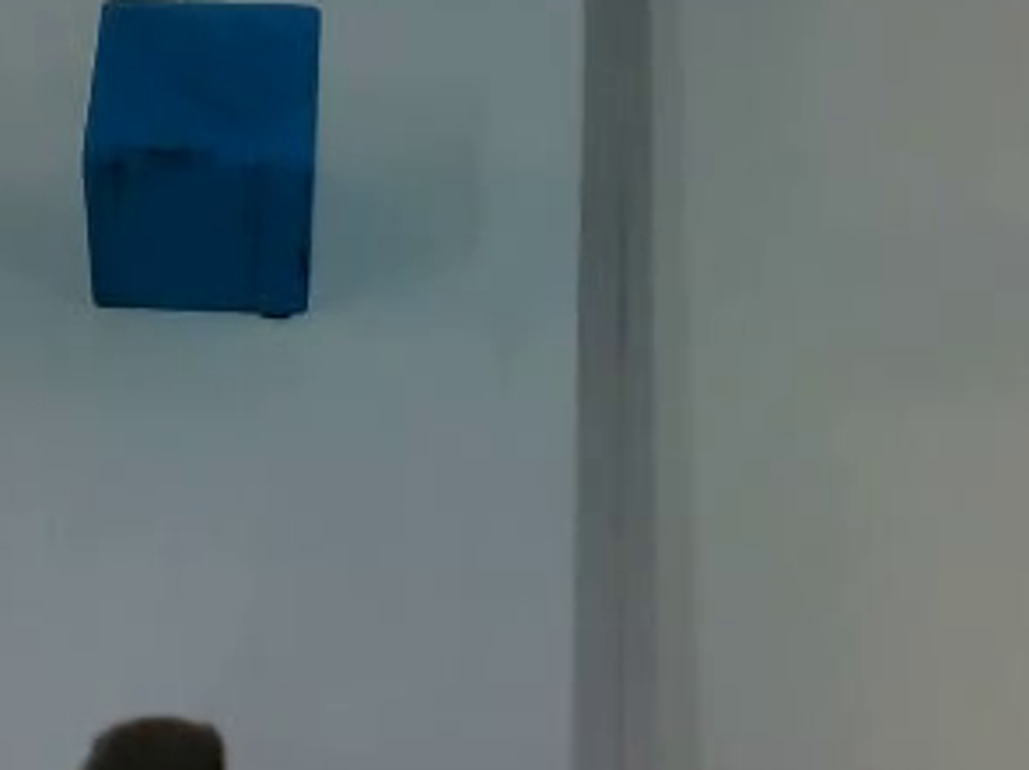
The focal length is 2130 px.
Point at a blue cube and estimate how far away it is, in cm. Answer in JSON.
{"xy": [201, 96], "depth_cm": 45.8}
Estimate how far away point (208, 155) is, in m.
0.448
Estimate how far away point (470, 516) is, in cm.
44.7
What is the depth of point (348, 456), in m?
0.458
